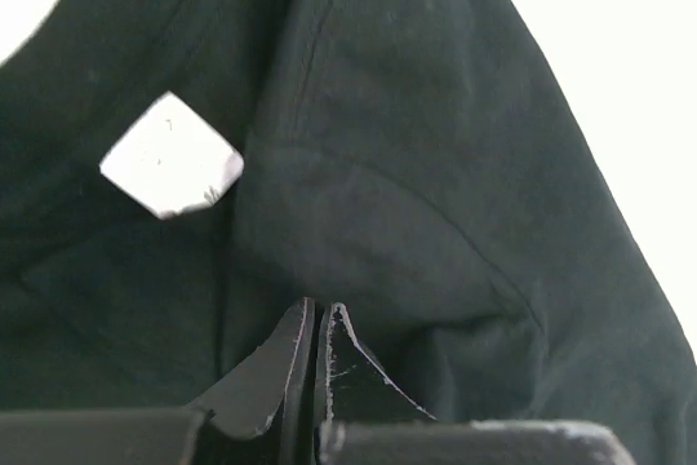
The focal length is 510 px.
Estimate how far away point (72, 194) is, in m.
0.14
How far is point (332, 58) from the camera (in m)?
0.15
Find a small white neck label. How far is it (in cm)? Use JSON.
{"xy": [171, 162], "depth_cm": 14.5}
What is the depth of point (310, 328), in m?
0.12
